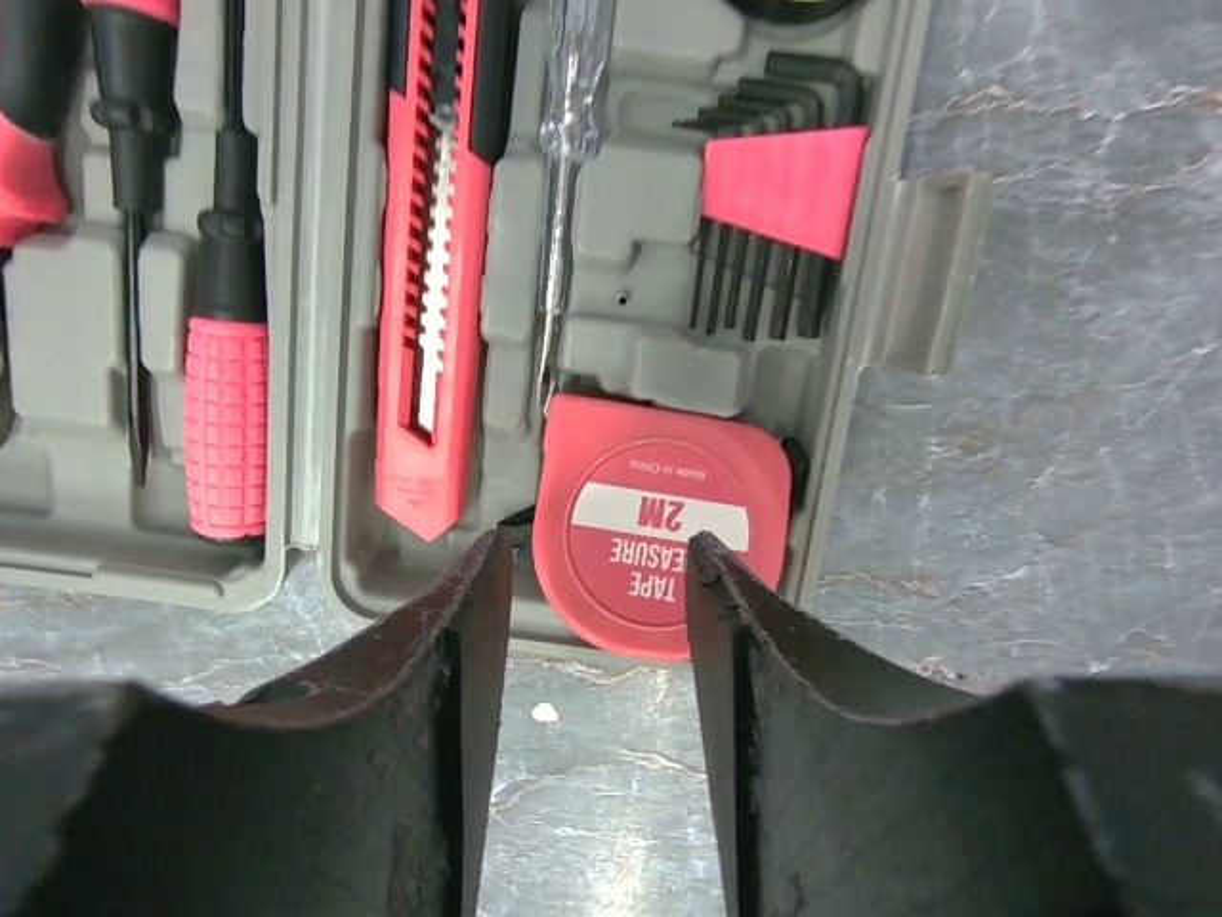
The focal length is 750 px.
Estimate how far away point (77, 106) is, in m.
0.17
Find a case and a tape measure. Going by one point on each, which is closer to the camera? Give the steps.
Case: at (79, 530), depth ≈ 19.6 cm
Tape measure: at (638, 478), depth ≈ 17.3 cm
Depths: 17.3 < 19.6
Closer to the camera: tape measure
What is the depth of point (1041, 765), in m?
0.04
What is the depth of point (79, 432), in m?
0.19
